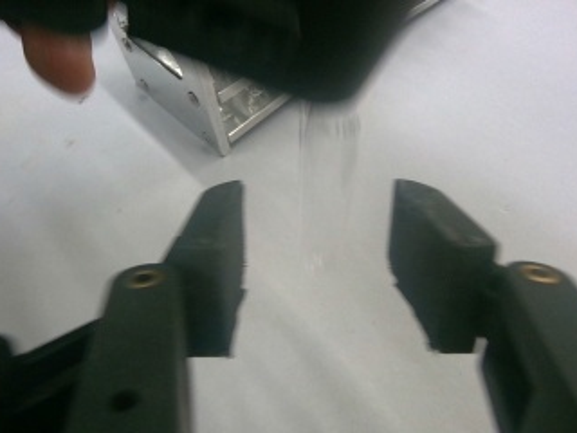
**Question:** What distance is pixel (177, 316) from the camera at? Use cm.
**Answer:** Roughly 6.3 centimeters.

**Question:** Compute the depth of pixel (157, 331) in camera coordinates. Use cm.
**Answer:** Roughly 6.1 centimeters.

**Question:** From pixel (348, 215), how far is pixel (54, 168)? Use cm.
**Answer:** Roughly 17.8 centimeters.

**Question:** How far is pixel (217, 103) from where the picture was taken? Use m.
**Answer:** Roughly 0.204 meters.

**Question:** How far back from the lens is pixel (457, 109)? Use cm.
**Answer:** Roughly 24.5 centimeters.

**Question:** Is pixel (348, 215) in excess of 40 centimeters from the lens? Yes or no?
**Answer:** No.

